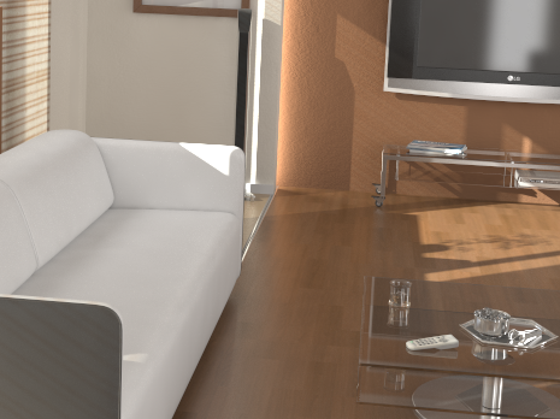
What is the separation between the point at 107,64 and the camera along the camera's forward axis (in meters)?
6.71

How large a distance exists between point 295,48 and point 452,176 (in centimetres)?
128

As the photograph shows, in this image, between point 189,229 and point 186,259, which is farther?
point 189,229

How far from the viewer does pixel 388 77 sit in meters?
6.72

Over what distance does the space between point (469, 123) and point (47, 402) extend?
4.73 m

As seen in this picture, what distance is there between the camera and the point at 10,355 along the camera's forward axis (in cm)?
253

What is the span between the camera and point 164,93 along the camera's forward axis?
22.1ft

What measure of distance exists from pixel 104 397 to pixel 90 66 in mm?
4476

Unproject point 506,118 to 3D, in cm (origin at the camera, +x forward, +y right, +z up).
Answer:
(680, 144, 58)

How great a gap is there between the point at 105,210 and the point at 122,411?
1.97 meters

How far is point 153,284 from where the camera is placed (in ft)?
11.7

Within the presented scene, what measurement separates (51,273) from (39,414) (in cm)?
118

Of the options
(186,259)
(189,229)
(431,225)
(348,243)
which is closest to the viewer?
(186,259)

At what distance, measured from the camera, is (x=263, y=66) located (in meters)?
6.62

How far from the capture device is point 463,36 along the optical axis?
6.62m

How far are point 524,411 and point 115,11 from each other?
4.25m

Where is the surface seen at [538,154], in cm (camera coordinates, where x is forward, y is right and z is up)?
(667, 161, 34)

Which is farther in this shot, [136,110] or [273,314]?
[136,110]

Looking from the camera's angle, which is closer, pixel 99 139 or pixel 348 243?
pixel 99 139

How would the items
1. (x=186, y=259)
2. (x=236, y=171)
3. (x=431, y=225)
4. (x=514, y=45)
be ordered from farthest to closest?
(x=514, y=45) → (x=431, y=225) → (x=236, y=171) → (x=186, y=259)

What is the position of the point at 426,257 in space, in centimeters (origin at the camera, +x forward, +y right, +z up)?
(551, 75, -24)

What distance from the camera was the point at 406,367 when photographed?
3.20 m

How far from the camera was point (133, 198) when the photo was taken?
4.69 metres
